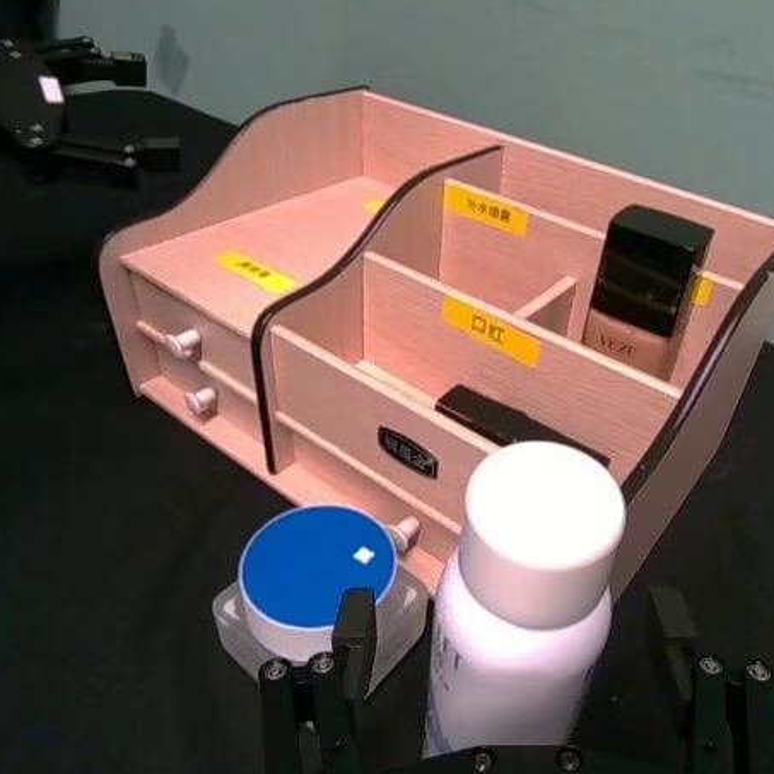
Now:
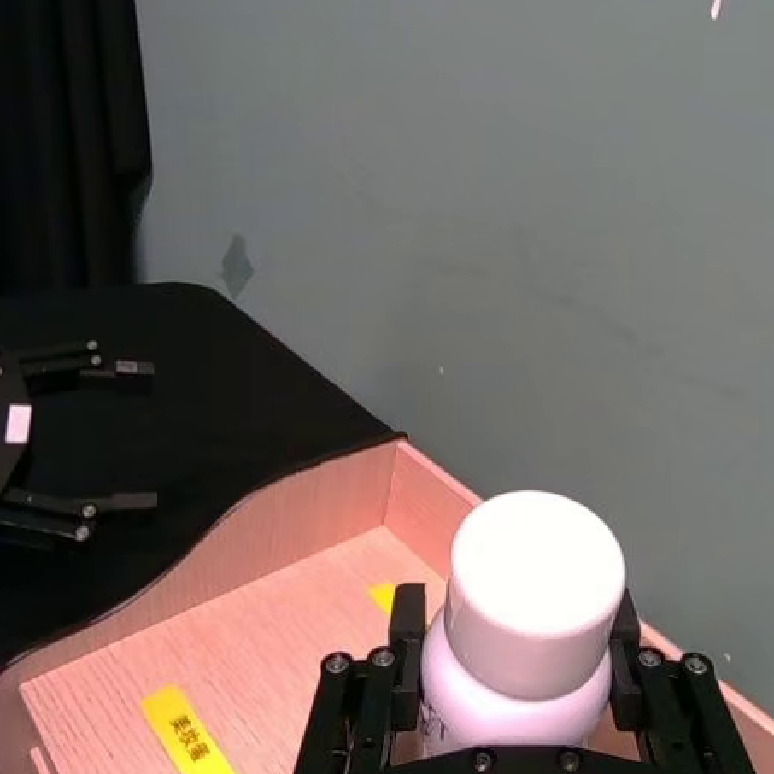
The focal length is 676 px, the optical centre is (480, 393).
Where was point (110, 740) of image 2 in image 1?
[198, 274]
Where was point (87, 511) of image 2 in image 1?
[128, 149]
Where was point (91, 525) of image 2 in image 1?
[134, 159]
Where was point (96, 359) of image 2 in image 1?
[93, 50]
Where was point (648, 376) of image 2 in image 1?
[561, 42]
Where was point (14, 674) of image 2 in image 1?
[115, 246]
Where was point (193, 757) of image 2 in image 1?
[261, 276]
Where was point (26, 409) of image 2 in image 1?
[53, 80]
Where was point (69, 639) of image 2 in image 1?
[146, 224]
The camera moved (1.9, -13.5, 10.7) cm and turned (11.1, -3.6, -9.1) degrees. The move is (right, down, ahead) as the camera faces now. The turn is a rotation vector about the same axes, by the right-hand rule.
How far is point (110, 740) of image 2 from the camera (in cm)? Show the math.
In image 1: (198, 274)
Lens distortion: small
With the camera's turn undone = (198, 274) rotated by (-11.1, 3.6, 9.1) degrees = (263, 369)
Shift in y = 369 - 740 = -371 px
Pixels from centre = 369 - 393 = -24 px
Depth = (focal length * move down - pixels from centre * move ahead) / shift = (676 * (-13.5) - (-24) * 10.7) / (-371) = (-9126 - (-256.8)) / (-371) = -8869.2 / (-371) = 23.9 cm
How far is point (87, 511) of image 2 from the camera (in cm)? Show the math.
In image 1: (128, 149)
Lens distortion: small
With the camera's turn undone = (128, 149) rotated by (-11.1, 3.6, 9.1) degrees = (227, 249)
Shift in y = 249 - 511 = -262 px
Pixels from centre = 249 - 393 = -144 px
Depth = (focal length * move down - pixels from centre * move ahead) / shift = (676 * (-13.5) - (-144) * 10.7) / (-262) = (-9126 - (-1540.8)) / (-262) = -7585.2 / (-262) = 29.0 cm
